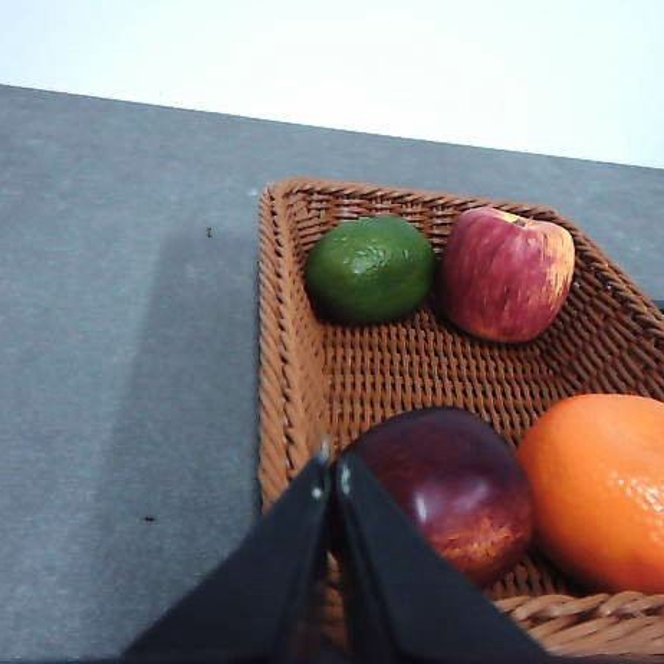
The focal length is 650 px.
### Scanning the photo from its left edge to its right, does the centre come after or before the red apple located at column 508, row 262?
before

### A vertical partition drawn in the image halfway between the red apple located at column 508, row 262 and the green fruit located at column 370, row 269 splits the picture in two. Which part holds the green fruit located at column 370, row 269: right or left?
left

